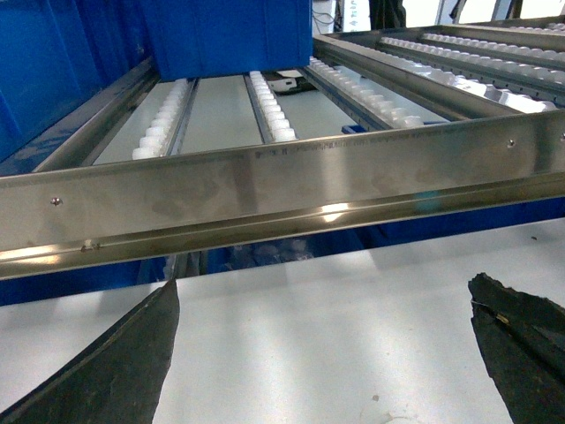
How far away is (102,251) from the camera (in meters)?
0.33

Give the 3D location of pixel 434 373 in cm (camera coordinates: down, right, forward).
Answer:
(13.8, 13.0, 32.2)

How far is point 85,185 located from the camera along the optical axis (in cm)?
27.9

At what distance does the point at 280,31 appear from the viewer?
71.4 centimetres

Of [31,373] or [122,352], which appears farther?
[31,373]

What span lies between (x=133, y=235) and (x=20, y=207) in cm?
8.8

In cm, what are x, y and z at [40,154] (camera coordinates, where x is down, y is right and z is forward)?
(-5.9, -21.9, 31.0)

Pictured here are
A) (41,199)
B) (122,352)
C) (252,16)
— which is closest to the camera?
(122,352)

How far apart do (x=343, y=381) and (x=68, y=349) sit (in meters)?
0.27

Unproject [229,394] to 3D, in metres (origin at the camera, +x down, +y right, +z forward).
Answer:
(0.153, -0.054, 0.314)

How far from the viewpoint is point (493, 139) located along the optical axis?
1.057 feet

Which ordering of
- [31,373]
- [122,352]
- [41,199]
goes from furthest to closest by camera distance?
[31,373] > [41,199] > [122,352]

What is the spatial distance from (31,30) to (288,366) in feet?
1.62

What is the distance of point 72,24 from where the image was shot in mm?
539

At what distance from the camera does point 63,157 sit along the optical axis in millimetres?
321

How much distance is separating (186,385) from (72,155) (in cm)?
24.2

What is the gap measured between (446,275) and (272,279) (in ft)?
0.65

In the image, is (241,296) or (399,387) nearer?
(399,387)

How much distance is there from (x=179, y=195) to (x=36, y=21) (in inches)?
13.96

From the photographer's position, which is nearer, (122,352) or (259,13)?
(122,352)

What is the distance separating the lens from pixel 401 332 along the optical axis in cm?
35.5

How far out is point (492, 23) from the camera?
1.20m

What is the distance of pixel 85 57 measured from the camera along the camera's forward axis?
573 millimetres
